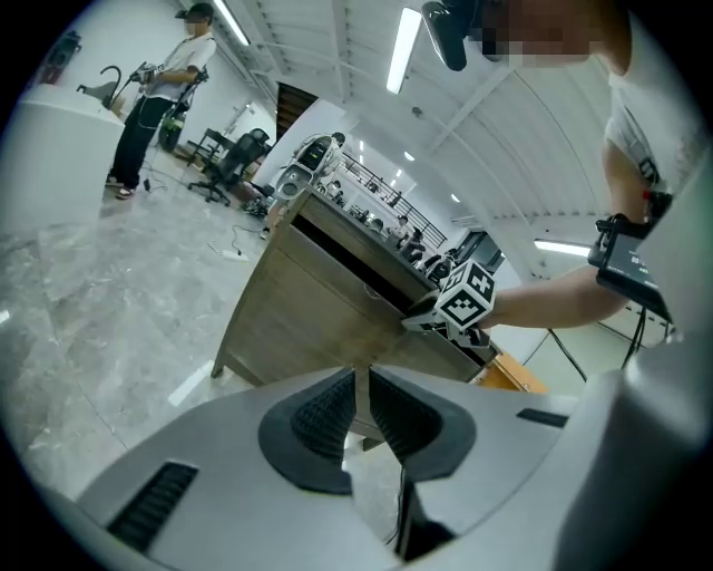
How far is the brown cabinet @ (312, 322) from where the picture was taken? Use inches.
16.7
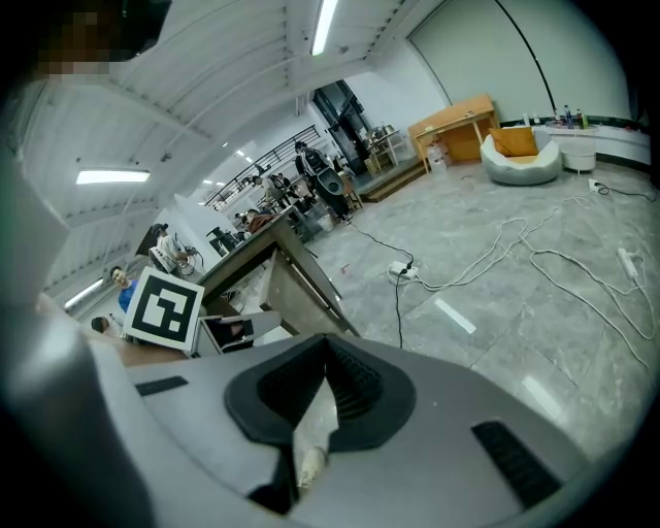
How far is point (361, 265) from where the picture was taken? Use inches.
55.8
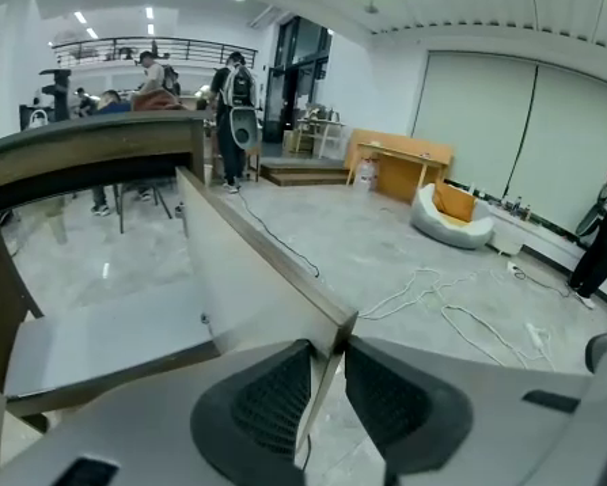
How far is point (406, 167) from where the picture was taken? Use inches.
112.3
